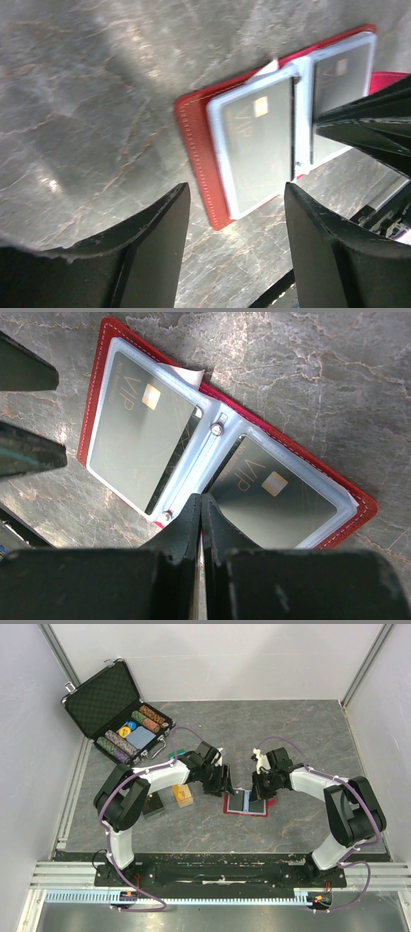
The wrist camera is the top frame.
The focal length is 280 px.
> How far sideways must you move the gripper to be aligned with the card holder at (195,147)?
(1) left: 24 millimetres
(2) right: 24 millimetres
1
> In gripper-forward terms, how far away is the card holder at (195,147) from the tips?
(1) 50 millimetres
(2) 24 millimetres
2
